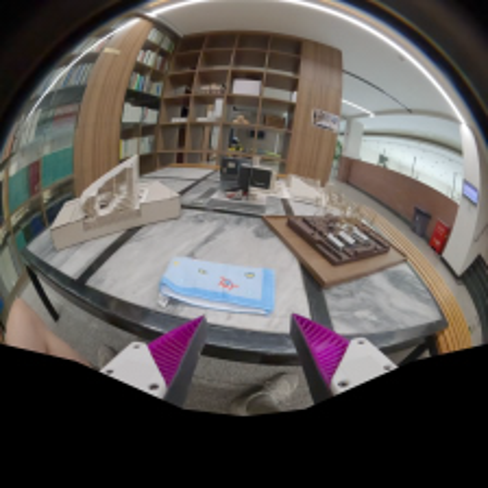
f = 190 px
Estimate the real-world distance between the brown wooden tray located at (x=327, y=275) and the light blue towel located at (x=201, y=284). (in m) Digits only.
0.342
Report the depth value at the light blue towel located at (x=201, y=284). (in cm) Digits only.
39.9
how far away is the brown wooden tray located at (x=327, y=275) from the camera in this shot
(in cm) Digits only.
49.7
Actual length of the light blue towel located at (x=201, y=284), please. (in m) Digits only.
0.238
